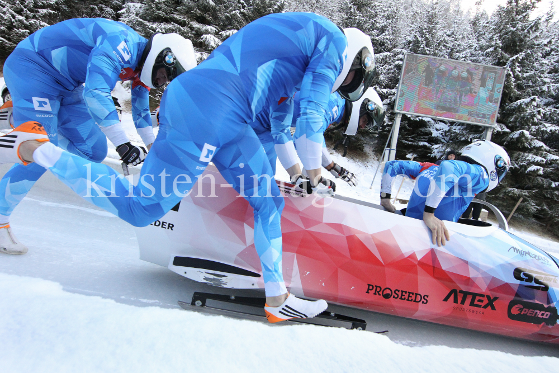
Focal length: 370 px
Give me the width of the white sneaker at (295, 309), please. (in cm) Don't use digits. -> Eleven centimetres
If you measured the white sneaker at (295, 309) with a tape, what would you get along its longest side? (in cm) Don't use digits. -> Twenty-eight centimetres
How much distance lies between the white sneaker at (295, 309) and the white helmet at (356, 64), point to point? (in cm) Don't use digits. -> One hundred thirteen centimetres
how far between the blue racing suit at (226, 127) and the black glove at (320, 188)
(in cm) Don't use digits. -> Fifty-one centimetres
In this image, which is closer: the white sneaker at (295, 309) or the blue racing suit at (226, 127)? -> The blue racing suit
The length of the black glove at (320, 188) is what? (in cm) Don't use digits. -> Twenty-one centimetres
